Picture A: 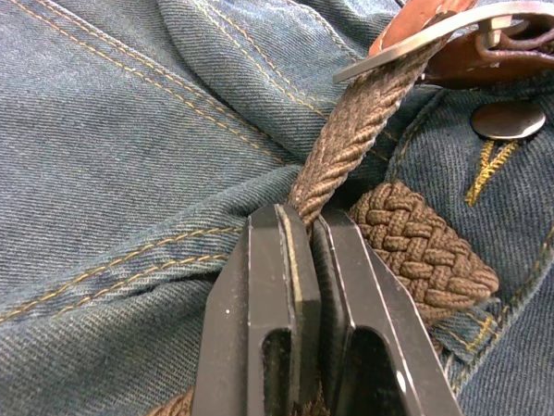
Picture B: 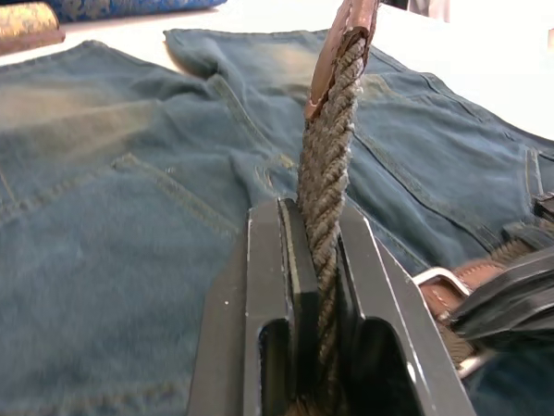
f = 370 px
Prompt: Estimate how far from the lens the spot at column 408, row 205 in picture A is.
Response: 9 cm, roughly.

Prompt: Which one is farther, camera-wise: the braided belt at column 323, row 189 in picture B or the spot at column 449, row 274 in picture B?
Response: The farther one is the spot at column 449, row 274 in picture B.

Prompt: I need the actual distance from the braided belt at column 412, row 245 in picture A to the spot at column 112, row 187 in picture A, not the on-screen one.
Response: 8 cm

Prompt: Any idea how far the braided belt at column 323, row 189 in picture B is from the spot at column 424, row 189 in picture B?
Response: The distance is about 23 cm.

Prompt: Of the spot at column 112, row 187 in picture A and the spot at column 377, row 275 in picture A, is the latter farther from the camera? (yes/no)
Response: No

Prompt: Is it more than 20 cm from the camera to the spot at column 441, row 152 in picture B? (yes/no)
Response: Yes

